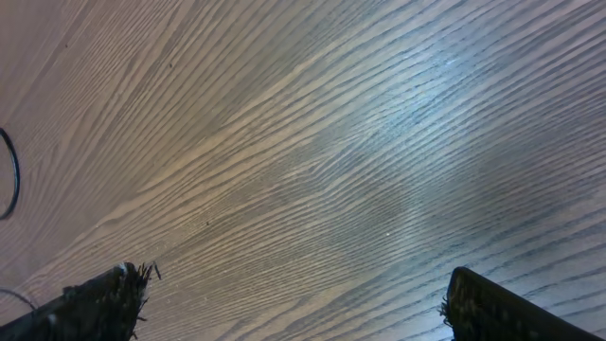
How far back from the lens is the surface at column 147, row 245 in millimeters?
Approx. 334 mm.
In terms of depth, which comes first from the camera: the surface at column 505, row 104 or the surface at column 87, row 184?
The surface at column 505, row 104.
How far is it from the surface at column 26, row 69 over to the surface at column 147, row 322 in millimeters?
Approx. 370 mm.
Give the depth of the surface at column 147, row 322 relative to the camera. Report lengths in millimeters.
Approx. 347 mm.
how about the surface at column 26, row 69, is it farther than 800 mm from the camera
No.
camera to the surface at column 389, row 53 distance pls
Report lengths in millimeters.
Approx. 207 mm.
